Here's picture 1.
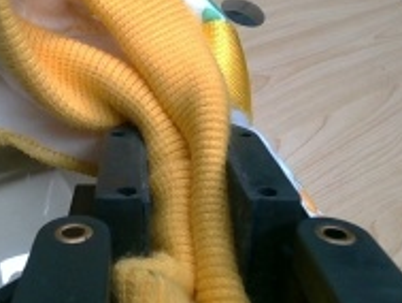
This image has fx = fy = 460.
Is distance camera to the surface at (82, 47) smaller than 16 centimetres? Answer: Yes
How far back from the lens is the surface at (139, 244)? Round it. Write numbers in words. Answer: Eight centimetres
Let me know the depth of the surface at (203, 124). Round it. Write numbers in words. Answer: Ten centimetres
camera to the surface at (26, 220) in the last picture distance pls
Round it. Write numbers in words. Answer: Twenty-eight centimetres
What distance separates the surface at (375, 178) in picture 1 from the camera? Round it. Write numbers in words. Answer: Forty-one centimetres
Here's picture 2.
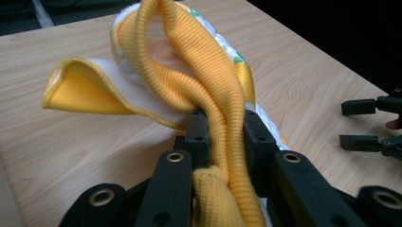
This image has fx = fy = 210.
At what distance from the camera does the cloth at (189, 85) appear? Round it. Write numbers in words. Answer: Eleven centimetres
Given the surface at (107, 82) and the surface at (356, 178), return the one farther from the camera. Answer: The surface at (356, 178)
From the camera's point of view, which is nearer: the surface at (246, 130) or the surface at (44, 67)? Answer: The surface at (246, 130)
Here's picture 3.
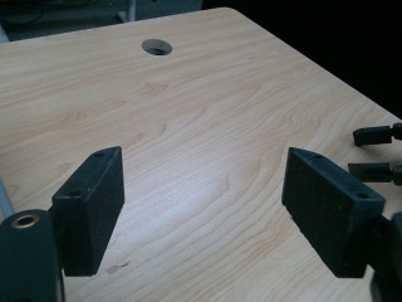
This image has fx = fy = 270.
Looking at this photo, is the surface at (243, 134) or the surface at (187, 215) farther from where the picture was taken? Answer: The surface at (243, 134)
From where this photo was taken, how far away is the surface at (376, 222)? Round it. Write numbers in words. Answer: Seven centimetres
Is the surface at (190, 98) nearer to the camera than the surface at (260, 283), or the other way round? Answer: The surface at (260, 283)
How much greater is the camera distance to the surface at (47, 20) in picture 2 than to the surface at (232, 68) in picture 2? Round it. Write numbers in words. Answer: One hundred eleven centimetres
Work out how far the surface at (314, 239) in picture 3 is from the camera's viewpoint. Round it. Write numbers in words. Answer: Nine centimetres
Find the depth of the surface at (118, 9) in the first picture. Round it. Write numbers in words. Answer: Ten centimetres
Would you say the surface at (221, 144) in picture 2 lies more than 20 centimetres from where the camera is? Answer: No
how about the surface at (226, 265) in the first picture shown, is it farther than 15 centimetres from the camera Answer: No
